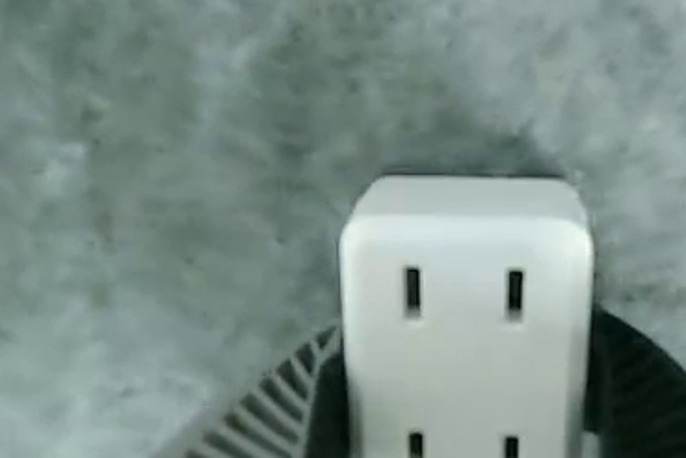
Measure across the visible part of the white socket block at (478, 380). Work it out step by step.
True size ≈ 2.9 cm
Edges: (348, 380), (584, 380)
Apparent size = 584 - 348 = 236 px
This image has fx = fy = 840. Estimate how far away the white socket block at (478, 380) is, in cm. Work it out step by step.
Distance from the camera = focal length × true size / apparent size = 840 × 2.9 / 236 = 10.3 cm
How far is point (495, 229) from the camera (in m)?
0.097
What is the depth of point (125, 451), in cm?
13.4
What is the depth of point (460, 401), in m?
0.105
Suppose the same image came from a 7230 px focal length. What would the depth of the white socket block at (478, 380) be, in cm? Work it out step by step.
Distance from the camera = focal length × true size / apparent size = 7230 × 2.9 / 236 = 88.8 cm
